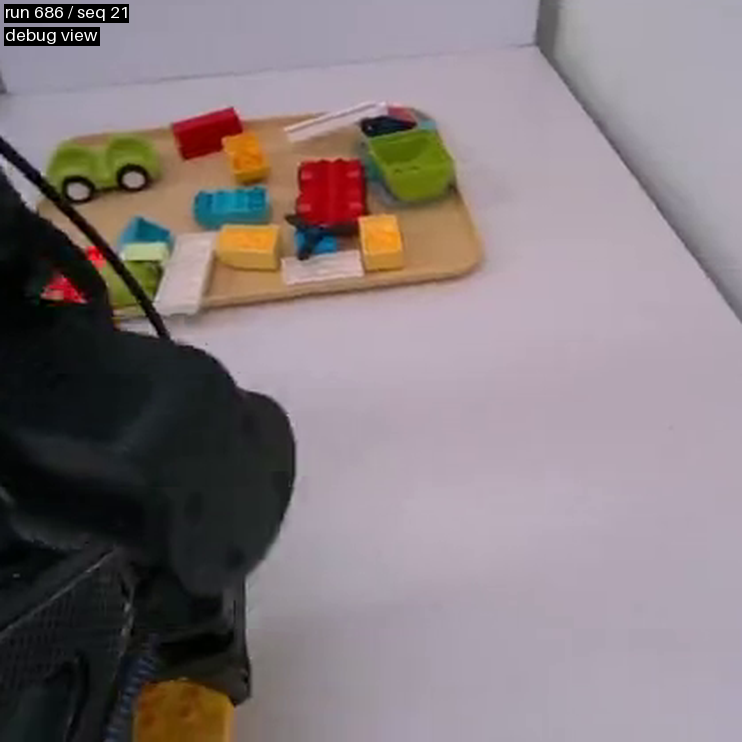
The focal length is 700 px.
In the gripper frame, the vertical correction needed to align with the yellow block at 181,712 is 22 centimeters down.
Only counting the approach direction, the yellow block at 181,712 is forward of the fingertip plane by 13 centimeters.
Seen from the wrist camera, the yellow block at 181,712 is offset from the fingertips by 13 centimeters to the left.
